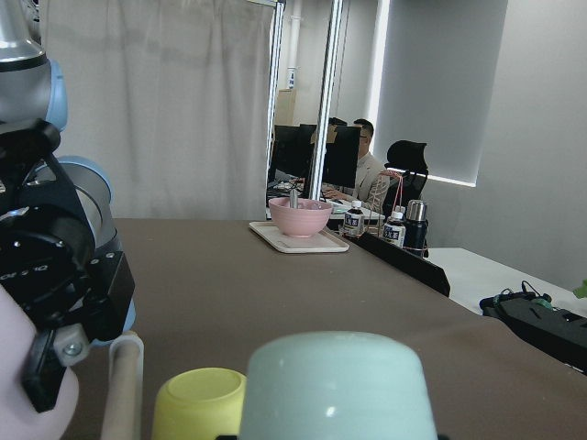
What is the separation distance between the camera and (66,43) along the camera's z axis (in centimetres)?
167.0

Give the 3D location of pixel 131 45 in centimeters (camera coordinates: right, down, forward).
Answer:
(-67.0, -71.3, 174.1)

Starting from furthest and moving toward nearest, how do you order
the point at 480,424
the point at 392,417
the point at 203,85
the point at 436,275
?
the point at 203,85, the point at 436,275, the point at 480,424, the point at 392,417

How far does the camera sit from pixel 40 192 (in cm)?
31.5

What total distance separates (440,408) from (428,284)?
0.467 metres

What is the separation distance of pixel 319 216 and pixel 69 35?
1.278m

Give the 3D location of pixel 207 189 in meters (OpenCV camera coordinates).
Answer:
(-0.402, -0.136, 1.962)

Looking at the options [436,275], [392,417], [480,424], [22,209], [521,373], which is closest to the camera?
[392,417]

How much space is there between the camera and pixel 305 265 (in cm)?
102.3

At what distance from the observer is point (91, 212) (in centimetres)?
38.5

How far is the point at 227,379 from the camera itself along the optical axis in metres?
0.258

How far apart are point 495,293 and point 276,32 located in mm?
1441

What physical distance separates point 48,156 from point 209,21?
1.738 metres

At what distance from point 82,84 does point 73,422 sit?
1610 mm

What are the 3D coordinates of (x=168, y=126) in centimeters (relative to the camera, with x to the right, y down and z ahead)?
(-55.1, -40.5, 185.1)

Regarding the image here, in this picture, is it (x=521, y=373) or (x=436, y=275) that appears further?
(x=436, y=275)

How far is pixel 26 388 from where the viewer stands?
0.218 metres

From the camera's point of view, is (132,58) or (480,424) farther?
(132,58)

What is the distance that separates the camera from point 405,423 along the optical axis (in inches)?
4.00

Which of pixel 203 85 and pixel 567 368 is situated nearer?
pixel 567 368

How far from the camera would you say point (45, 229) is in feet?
0.916

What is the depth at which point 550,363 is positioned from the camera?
65.4cm

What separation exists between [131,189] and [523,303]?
1556 millimetres
